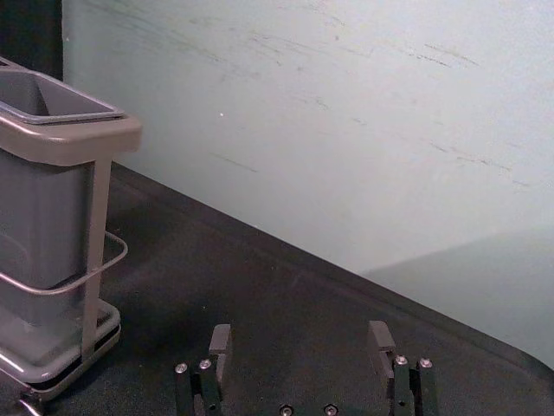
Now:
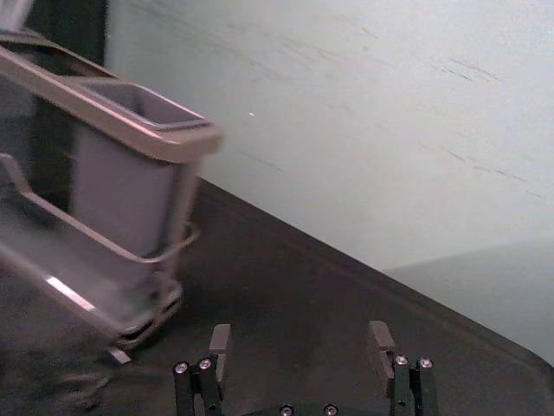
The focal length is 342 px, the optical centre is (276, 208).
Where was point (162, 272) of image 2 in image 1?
[85, 301]
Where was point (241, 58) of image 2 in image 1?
[206, 55]
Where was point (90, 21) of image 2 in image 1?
[42, 22]
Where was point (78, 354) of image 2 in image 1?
out of view
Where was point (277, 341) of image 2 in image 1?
[239, 370]
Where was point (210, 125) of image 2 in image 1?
[127, 117]
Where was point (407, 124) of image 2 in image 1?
[384, 116]
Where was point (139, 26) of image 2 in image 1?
[98, 26]
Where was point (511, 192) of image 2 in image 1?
[496, 182]
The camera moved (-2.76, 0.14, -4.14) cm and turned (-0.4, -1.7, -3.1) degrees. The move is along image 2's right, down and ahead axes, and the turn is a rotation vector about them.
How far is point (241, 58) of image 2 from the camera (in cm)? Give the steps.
In image 1: (206, 55)
Lens distortion: small
Without the rotation = (206, 55) rotated by (0.4, 1.7, 3.1) degrees = (225, 50)
Disparity in x = 225 − 241 = -16 px
Pixels from centre = 225 − 276 = -51 px
Depth = (focal length × move right − pixels from centre × move ahead) ÷ disparity = (342 × (-2.76) − (-51) × (-4.14)) ÷ (-16) = (-943.92 − 211.14) ÷ (-16) = -1155.06 ÷ (-16) = 72.2 cm
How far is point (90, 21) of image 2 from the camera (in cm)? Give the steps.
In image 1: (42, 22)
Lens distortion: small
Without the rotation = (42, 22) rotated by (0.4, 1.7, 3.1) degrees = (66, 11)
Disparity in x = 66 − 90 = -24 px
Pixels from centre = 66 − 276 = -210 px
Depth = (focal length × move right − pixels from centre × move ahead) ÷ disparity = (342 × (-2.76) − (-210) × (-4.14)) ÷ (-24) = (-943.92 − 869.4) ÷ (-24) = -1813.32 ÷ (-24) = 75.6 cm
